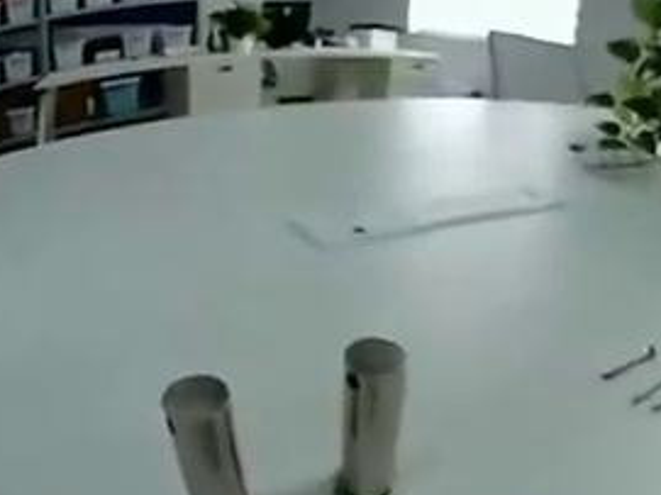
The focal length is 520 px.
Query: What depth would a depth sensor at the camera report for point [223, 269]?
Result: 34.5 centimeters.
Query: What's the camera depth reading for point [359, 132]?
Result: 75.0 centimeters.
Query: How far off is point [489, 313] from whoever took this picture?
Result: 30.0 centimeters.
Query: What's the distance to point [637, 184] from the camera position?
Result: 63.1 centimeters.
